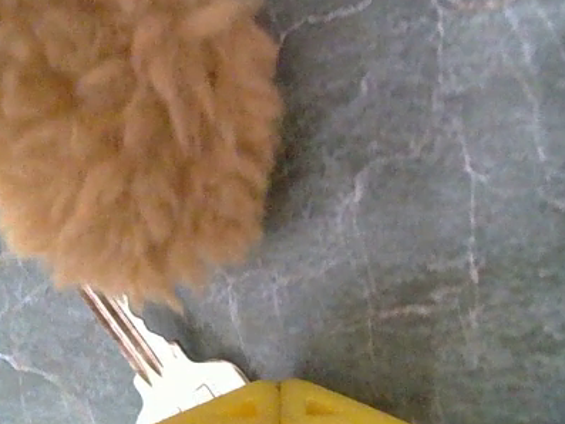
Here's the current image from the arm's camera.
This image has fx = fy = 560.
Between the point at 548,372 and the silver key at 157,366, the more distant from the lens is the silver key at 157,366.
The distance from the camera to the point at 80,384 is 13 centimetres.
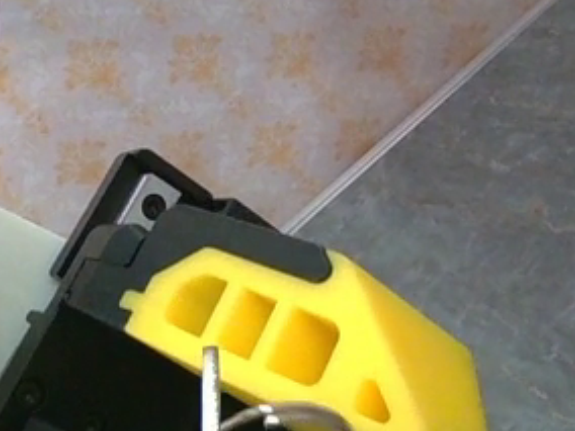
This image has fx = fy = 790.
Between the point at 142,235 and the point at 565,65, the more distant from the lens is the point at 565,65.
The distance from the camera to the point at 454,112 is 71 centimetres.
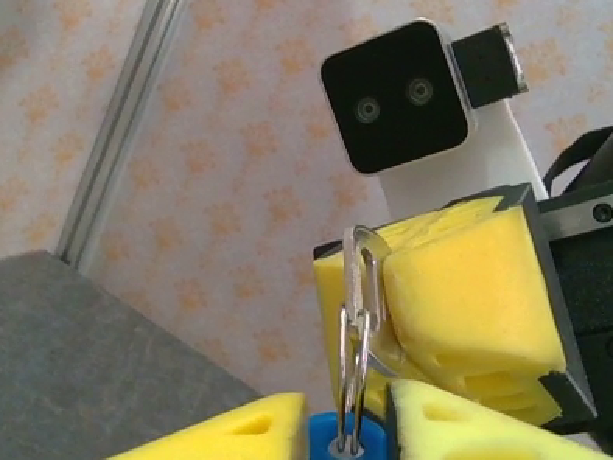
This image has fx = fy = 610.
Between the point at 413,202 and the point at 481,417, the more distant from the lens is the point at 413,202.
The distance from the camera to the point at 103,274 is 96 centimetres.
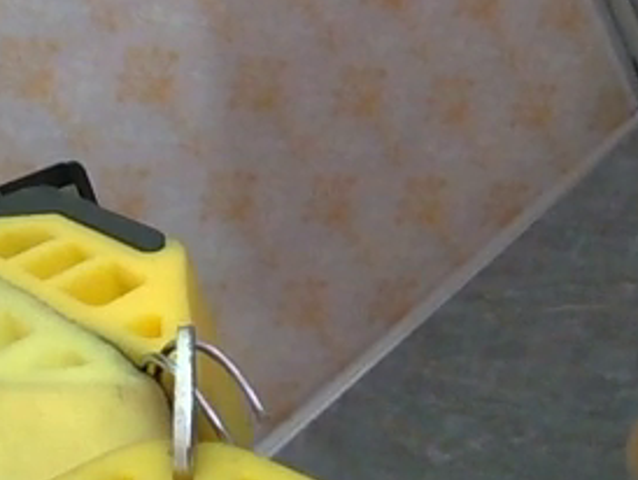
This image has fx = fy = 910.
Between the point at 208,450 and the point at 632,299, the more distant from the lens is the point at 632,299.
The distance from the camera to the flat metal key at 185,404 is 9 centimetres.
